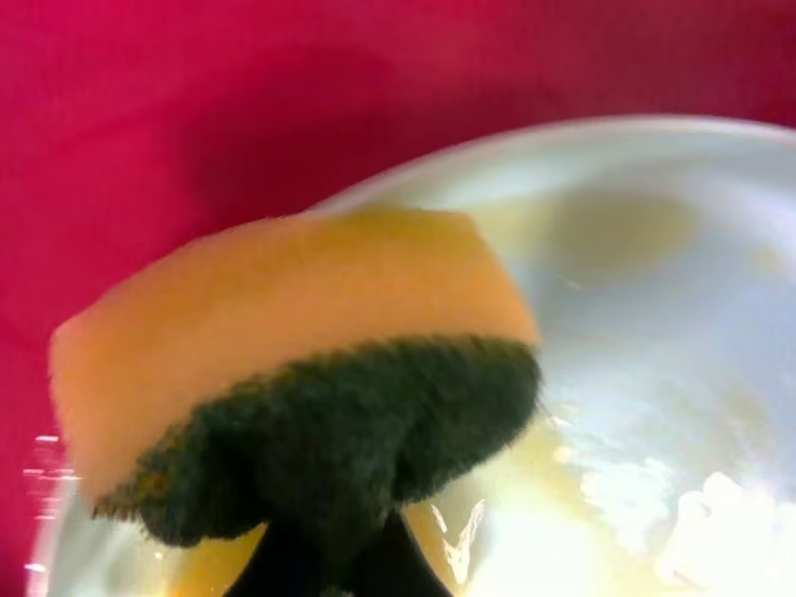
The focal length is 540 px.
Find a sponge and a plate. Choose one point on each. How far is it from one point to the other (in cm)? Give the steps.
Sponge: at (299, 373), depth ≈ 7.4 cm
Plate: at (679, 226), depth ≈ 9.1 cm
Difference in the image plane ≈ 6.7 cm
Depth difference = 9.1 − 7.4 = 1.7 cm
Total distance = √(difference in the image plane² + depth difference²) = √(6.7² + 1.7²) = 6.9 cm
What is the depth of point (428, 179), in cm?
8.4
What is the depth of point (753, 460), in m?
0.107
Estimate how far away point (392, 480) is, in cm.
8.0
